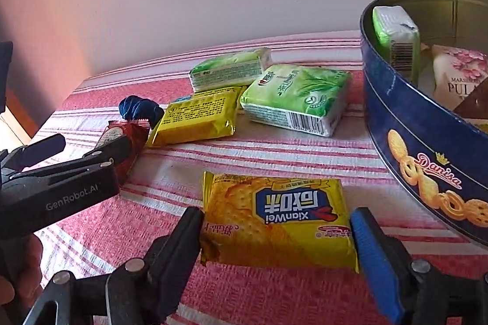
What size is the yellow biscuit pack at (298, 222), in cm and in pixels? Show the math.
True size: about 6.3 cm
Opposite edges: (204, 218), (350, 225)
Apparent size = sqrt((350 - 204)^2 + (225 - 218)^2) = 146 px
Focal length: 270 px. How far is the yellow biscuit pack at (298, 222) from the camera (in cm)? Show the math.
Depth = focal length * true size / apparent size = 270 * 6.3 / 146 = 11.7 cm
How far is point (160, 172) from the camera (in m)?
0.20
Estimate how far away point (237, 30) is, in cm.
34.7
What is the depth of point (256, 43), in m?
0.33
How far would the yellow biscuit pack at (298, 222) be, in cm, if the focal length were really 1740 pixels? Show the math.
Depth = focal length * true size / apparent size = 1740 * 6.3 / 146 = 75.1 cm
